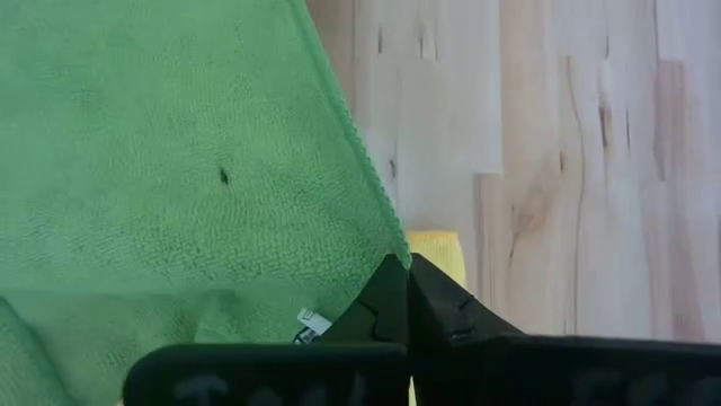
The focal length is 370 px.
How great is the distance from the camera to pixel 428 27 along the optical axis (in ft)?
0.75

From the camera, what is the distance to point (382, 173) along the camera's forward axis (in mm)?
215

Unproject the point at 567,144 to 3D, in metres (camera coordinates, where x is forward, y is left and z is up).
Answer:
(0.244, -0.137, 0.040)

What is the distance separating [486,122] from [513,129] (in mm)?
20

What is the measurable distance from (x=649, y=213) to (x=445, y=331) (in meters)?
0.27

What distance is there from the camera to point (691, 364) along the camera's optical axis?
1.37 inches

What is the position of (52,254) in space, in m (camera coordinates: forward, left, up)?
(0.160, 0.138, -0.022)

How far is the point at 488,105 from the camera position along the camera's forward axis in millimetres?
233

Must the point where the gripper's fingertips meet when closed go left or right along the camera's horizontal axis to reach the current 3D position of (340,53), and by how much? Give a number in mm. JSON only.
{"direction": "left", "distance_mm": 24}

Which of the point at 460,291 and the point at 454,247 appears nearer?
the point at 460,291

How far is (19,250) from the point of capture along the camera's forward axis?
0.16 metres

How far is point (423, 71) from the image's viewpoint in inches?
8.87

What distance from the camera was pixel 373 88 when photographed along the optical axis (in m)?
0.22

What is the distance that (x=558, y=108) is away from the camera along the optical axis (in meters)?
0.24

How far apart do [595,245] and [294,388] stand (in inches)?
10.38

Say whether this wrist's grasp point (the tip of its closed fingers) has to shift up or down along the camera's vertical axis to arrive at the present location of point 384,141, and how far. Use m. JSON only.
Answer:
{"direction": "up", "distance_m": 0.056}

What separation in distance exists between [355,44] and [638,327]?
0.26m

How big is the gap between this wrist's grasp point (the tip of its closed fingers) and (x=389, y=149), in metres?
0.12

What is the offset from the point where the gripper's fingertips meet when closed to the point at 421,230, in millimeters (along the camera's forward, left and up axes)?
(107, -24, 3)

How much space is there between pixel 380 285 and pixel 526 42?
9.09 inches

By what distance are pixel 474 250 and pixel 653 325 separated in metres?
0.14

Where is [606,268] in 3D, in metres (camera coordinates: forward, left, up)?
(0.244, -0.164, -0.044)

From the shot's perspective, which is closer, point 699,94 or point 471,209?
point 471,209

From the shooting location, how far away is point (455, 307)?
7.1 cm

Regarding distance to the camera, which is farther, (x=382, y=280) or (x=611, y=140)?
(x=611, y=140)

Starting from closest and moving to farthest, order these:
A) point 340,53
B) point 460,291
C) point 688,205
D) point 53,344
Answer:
1. point 460,291
2. point 53,344
3. point 340,53
4. point 688,205

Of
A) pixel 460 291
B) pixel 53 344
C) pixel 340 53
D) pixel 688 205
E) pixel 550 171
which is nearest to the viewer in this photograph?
pixel 460 291
